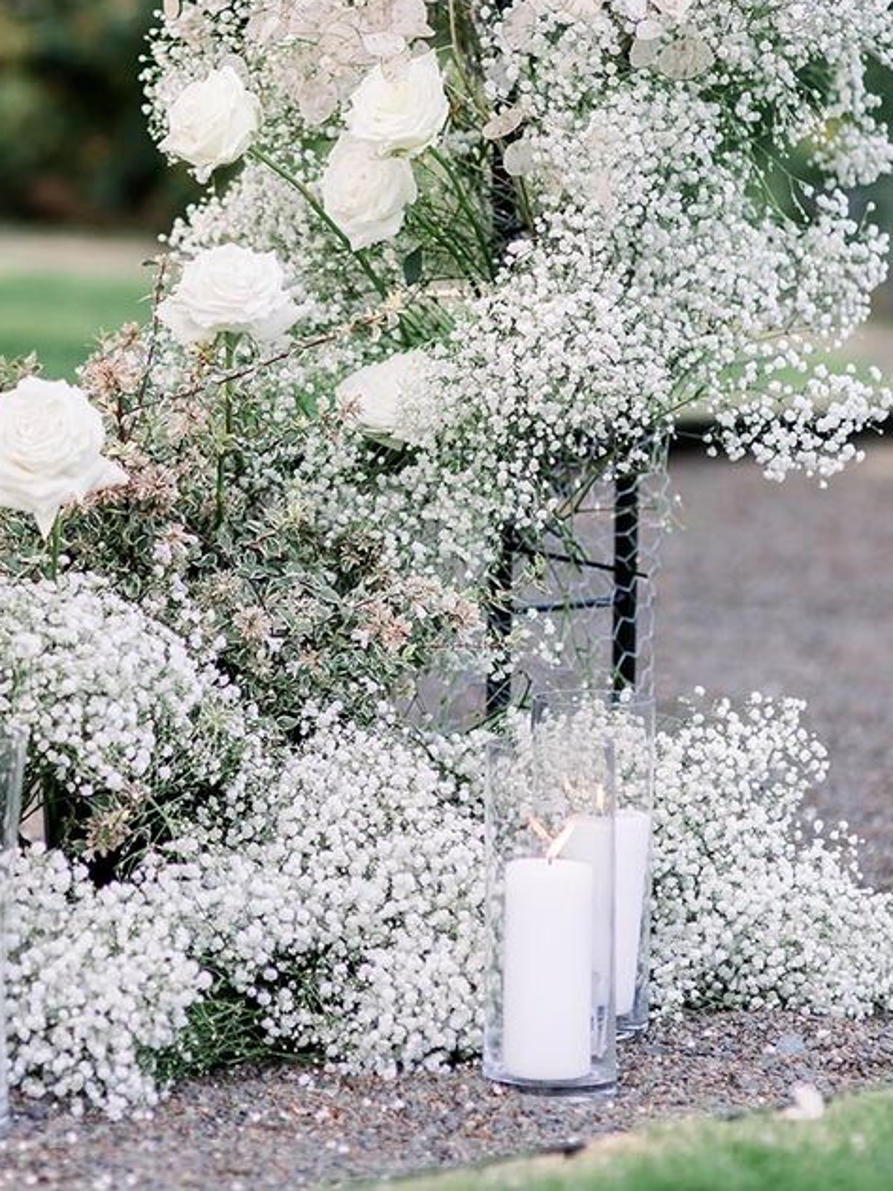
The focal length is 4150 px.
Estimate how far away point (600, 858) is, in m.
6.19
